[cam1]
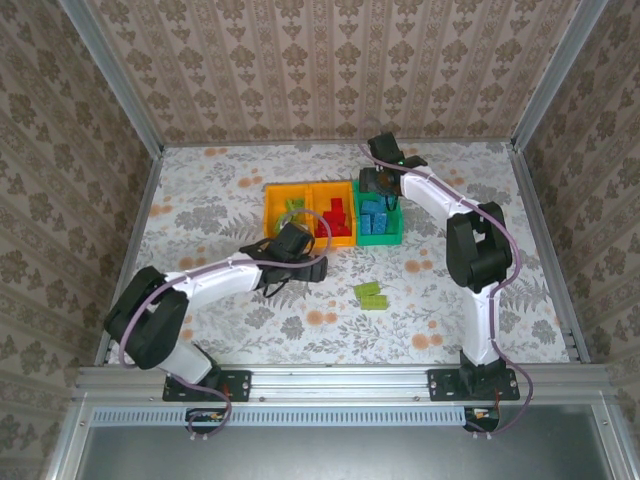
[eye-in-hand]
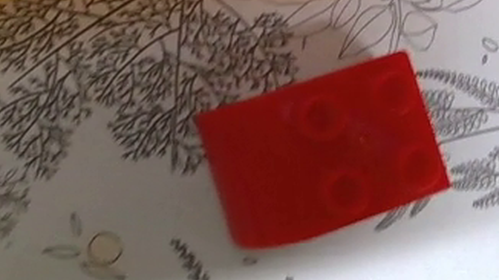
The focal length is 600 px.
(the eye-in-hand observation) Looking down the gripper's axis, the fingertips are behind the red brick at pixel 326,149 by 35 millimetres.
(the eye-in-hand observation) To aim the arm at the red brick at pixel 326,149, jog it 18 millimetres right and 1 millimetre up.
